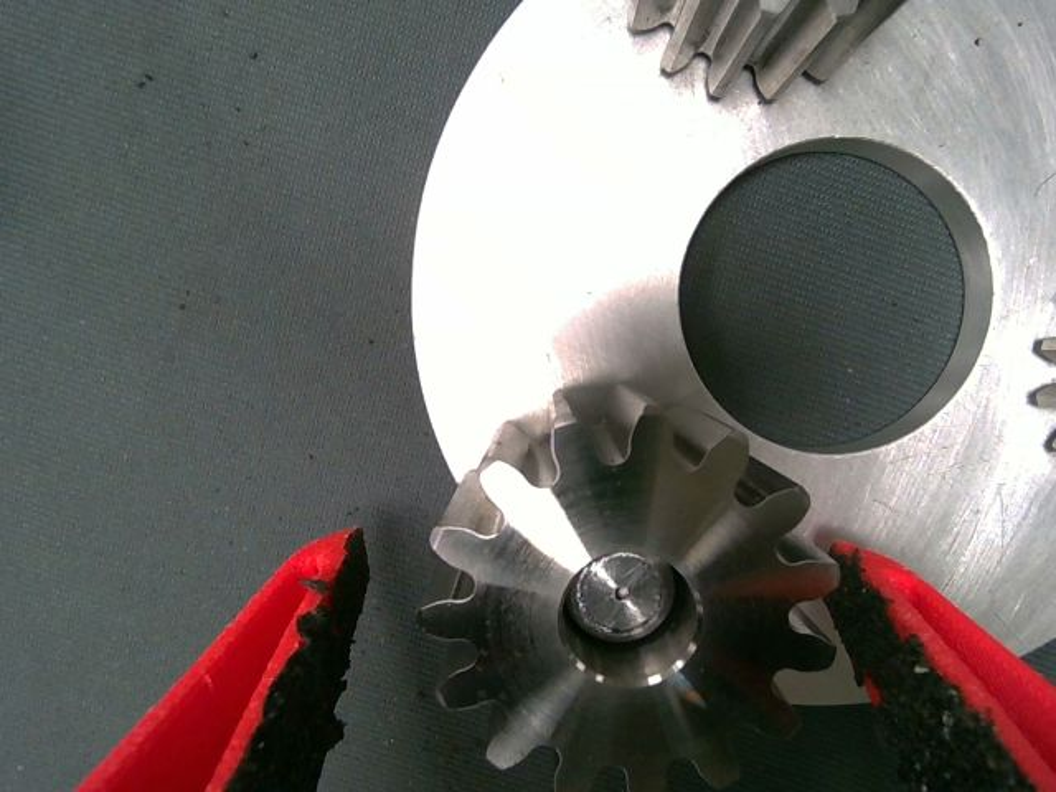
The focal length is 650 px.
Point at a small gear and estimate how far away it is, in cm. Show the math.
Position in the image: (636, 576)
Opposite edges: (461, 580), (814, 628)
Apparent size = √((814 - 461)² + (628 - 580)²) = 356 px
True size ≈ 4.4 cm
Distance = focal length · true size / apparent size = 650 · 4.4 / 356 = 8.0 cm
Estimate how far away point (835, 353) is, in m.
0.111
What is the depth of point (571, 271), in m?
0.106
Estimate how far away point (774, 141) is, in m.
0.103
